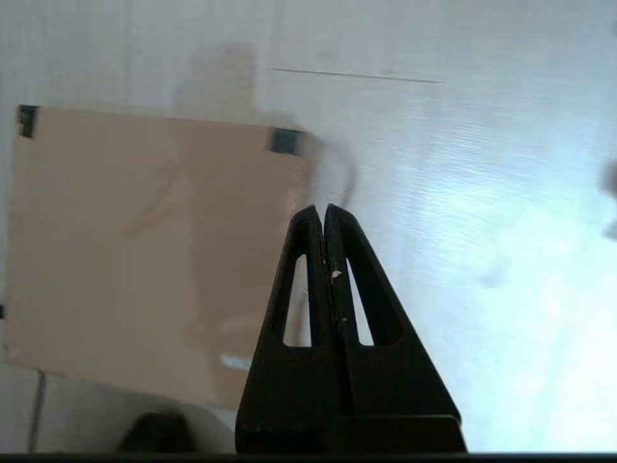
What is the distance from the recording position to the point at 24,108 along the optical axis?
443 millimetres

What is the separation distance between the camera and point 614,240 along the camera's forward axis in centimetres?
52.8

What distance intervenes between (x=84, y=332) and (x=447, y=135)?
1.625 feet

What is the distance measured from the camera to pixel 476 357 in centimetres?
58.1

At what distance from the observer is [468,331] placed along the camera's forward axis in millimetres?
574

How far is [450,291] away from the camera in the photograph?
0.565 m

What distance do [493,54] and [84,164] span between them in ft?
1.595

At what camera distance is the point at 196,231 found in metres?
0.443

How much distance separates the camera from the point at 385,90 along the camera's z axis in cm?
51.7

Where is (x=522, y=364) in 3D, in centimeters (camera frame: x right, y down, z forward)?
(29.0, 18.2, 57.6)

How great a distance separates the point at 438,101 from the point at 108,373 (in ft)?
1.668

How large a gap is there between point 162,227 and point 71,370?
20.7 cm

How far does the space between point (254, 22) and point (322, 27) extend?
8.5 centimetres

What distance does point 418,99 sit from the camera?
51.6 cm

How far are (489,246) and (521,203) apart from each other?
0.215 feet

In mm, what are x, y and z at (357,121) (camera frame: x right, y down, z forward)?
(61, -140, 530)

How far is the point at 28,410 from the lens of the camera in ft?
2.258

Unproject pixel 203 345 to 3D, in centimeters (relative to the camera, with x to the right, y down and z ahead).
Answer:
(-11.7, 12.7, 45.4)
